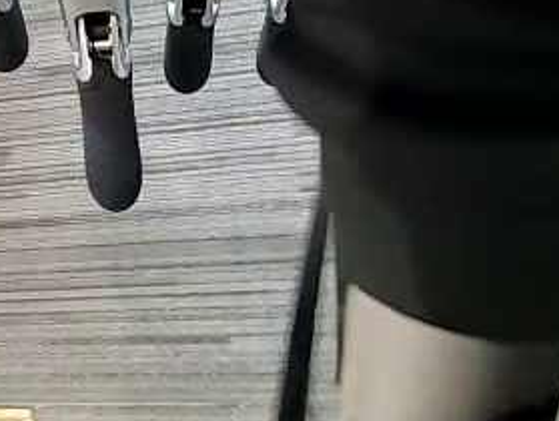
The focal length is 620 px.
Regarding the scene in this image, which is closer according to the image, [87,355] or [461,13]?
[461,13]

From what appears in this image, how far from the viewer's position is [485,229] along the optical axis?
7.4 cm

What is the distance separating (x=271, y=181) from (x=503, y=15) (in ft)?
1.903

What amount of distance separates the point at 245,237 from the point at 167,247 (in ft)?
0.269

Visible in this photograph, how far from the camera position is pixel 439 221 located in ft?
0.243

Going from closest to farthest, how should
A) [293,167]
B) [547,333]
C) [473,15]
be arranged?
[473,15] < [547,333] < [293,167]

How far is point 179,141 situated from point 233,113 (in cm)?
6.3

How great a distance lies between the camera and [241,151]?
25.10 inches

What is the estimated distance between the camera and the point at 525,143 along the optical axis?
0.067 meters

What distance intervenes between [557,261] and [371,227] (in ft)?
0.067

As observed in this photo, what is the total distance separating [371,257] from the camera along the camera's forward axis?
0.270ft

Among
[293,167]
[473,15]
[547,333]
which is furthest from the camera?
[293,167]

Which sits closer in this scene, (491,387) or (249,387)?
(491,387)

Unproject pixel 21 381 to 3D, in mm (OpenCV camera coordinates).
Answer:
(-279, 186, 651)

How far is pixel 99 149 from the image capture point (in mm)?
157

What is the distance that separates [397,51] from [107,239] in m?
0.614

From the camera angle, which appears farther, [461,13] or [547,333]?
[547,333]

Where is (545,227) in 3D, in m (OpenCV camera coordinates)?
(0.028, 0.002, 0.074)

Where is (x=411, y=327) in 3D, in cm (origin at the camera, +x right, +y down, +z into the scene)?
(1.7, 1.5, 8.6)

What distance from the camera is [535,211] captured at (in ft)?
0.238

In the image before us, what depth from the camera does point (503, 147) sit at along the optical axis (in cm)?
6.7

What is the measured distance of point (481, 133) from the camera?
0.217 ft

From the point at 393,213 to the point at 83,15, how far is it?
0.314 feet
